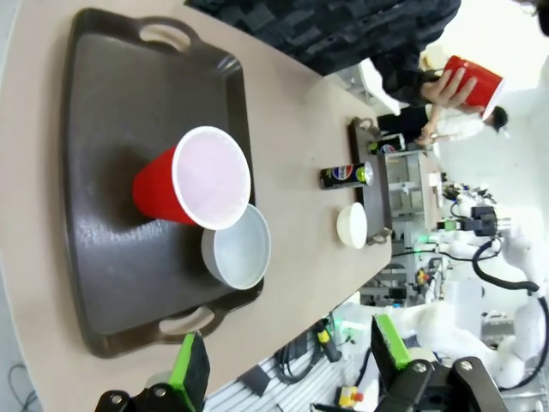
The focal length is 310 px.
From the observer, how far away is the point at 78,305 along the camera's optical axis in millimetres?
272

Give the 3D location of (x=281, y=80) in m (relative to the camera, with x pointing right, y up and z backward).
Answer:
(0.030, 0.287, -0.633)

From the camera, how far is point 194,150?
0.32 meters

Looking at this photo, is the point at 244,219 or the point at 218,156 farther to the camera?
the point at 244,219

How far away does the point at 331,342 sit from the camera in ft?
3.05

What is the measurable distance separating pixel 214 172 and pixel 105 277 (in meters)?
0.17

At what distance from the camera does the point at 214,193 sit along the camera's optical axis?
0.34 m

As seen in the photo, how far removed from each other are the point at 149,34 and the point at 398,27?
534mm

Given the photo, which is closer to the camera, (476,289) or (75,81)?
(75,81)

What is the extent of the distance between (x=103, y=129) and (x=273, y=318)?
421 mm

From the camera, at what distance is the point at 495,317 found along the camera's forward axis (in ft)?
10.49

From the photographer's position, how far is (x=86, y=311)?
28.6 centimetres

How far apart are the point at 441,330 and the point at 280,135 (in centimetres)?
80.6

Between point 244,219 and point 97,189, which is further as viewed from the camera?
point 244,219

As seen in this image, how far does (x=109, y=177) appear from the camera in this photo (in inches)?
12.72

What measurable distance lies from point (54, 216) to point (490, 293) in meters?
4.54

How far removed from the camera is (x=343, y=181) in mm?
668

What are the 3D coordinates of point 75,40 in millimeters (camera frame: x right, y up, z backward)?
(-218, 195, -266)

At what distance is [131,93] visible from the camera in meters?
0.35

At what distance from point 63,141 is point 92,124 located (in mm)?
49

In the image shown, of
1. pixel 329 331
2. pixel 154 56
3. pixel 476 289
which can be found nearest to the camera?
pixel 154 56

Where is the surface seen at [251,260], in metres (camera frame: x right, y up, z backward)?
(-0.023, -0.069, -0.448)

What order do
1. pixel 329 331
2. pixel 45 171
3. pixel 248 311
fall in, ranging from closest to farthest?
pixel 45 171 < pixel 248 311 < pixel 329 331
